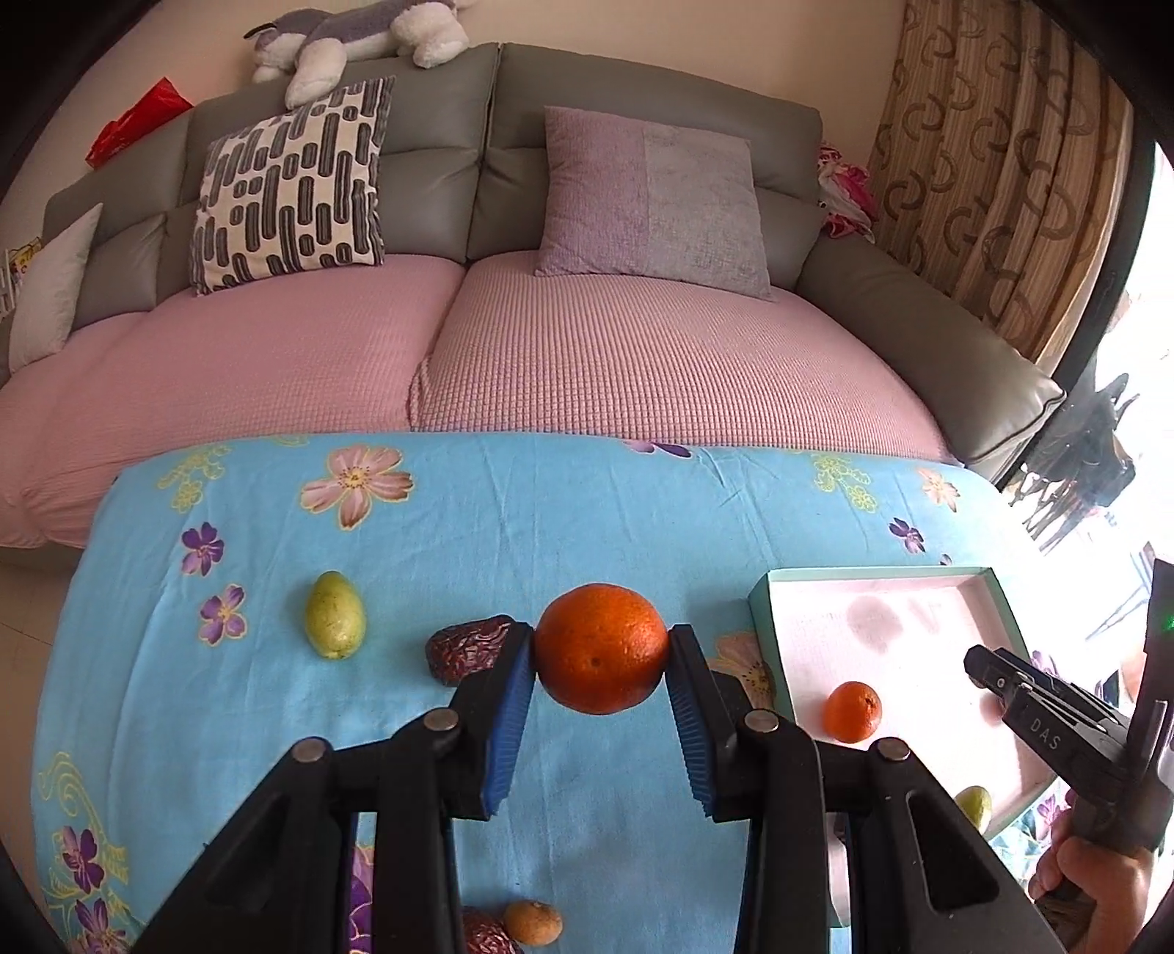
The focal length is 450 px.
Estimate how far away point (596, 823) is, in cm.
19.1
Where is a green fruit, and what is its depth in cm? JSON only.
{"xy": [336, 617], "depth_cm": 21.5}
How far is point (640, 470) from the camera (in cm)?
36.2
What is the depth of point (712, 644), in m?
0.272
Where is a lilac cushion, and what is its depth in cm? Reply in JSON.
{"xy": [654, 200], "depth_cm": 59.0}
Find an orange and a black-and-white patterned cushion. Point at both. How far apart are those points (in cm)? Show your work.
Orange: pixel (601, 641), depth ≈ 10.7 cm
Black-and-white patterned cushion: pixel (287, 194), depth ≈ 45.8 cm
Difference in the image plane ≈ 75.0 cm
Depth difference = 45.8 − 10.7 = 35.1 cm
Distance = √(difference in the image plane² + depth difference²) = √(75.0² + 35.1²) = 82.8 cm
